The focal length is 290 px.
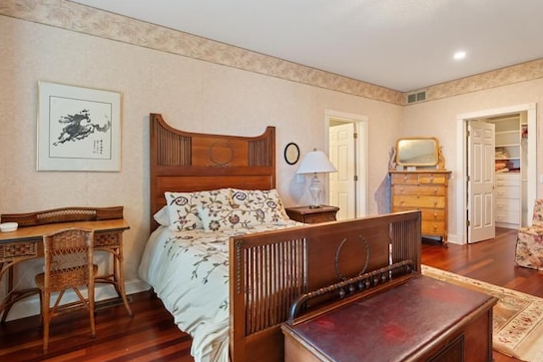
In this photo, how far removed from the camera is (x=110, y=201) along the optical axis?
283 cm

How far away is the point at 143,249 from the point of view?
9.85ft

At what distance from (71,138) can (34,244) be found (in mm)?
961

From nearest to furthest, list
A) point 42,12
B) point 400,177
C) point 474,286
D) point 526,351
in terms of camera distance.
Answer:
point 526,351 < point 42,12 < point 474,286 < point 400,177

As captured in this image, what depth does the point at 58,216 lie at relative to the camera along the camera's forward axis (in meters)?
2.60

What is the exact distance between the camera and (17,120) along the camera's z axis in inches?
97.3

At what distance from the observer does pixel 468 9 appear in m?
2.53

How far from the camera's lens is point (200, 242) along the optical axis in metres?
2.35

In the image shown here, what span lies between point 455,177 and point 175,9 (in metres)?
4.64

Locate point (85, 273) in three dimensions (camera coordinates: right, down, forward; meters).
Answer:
(-1.38, 0.69, 2.26)

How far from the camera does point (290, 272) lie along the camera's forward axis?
159 centimetres

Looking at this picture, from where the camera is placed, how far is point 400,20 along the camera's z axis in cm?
276

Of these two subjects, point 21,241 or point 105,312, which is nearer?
point 21,241

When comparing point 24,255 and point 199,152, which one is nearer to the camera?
point 24,255

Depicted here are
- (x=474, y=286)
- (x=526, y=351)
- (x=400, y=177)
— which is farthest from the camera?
(x=400, y=177)

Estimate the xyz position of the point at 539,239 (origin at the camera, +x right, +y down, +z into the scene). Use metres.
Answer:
(3.19, 0.70, 3.38)

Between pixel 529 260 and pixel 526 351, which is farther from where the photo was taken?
pixel 529 260

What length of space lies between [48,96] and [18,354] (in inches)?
76.7

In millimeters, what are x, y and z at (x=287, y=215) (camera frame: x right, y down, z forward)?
(211, 433, 3656)

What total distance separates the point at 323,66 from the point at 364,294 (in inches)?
131

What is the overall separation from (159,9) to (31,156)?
1.70m

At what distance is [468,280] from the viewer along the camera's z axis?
3.13 m

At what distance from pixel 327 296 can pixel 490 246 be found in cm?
422
